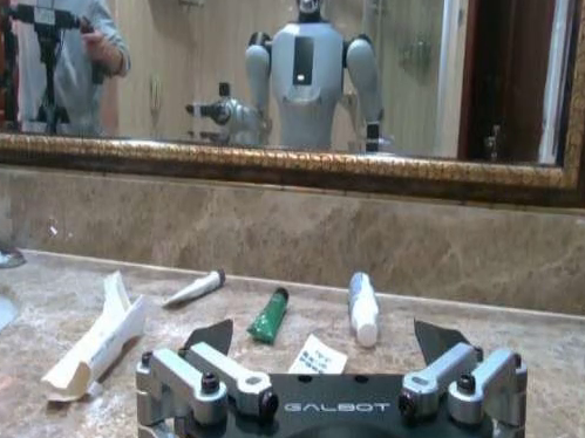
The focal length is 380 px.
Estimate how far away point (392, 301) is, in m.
0.626
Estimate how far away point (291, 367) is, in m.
0.452
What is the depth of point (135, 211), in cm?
71.6
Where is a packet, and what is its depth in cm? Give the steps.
Location: (97, 342)
Edges: (63, 402), (128, 298)
Apparent size = sqrt((128 - 63)^2 + (402 - 298)^2) = 123 px
Real size: about 13.5 cm
Distance = focal length * real size / apparent size = 380 * 13.5 / 123 = 41.7 cm
